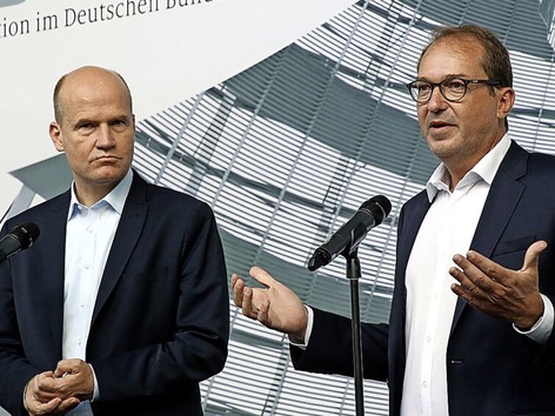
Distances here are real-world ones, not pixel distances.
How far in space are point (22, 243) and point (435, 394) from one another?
1.16 m

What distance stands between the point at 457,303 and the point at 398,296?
24 centimetres

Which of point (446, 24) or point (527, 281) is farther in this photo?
point (446, 24)

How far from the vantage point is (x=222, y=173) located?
4.48 meters

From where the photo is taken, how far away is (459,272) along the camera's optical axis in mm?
2215

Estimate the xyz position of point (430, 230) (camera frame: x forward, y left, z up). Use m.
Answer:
(2.82, -0.40, -0.06)

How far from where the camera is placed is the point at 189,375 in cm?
291

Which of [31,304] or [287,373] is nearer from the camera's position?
[31,304]

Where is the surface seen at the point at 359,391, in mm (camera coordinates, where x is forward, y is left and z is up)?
(2495, -188, -423)

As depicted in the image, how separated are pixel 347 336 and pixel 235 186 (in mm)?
1663

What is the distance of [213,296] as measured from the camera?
9.80 ft

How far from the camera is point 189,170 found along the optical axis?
4510mm

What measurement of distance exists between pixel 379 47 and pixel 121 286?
1.77 m

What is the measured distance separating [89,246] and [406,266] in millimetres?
928

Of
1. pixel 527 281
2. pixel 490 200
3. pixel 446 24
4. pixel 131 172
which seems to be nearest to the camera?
pixel 527 281

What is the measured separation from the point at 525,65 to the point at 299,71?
908 mm

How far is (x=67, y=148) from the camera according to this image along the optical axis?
3164 mm

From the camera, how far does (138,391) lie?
9.48 feet

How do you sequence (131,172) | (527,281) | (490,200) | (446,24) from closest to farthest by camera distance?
1. (527,281)
2. (490,200)
3. (131,172)
4. (446,24)

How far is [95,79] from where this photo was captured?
3.16 m

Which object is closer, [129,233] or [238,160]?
[129,233]

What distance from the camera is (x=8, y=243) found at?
288 cm

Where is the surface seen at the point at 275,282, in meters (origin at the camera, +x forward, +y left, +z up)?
(2.80, 0.00, -0.19)
